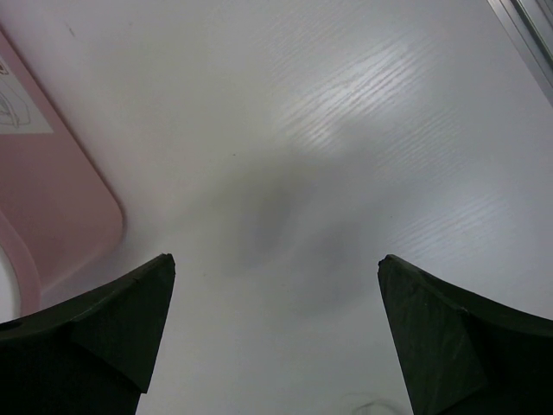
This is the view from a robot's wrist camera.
(1) If you stretched a string from pixel (x=311, y=319) straight to pixel (x=521, y=260), how long would it be?
Solution: 182mm
(2) Could you estimate how far pixel (x=438, y=40) is from the camera?
Solution: 245mm
(3) Give the depth of pixel (x=143, y=152) relative to the camera.
Solution: 306mm
(4) So how far is pixel (x=483, y=89) from pixel (x=143, y=152)?
Solution: 281mm
(5) I want to know how far pixel (x=521, y=260) is from the camera.
Solution: 271mm
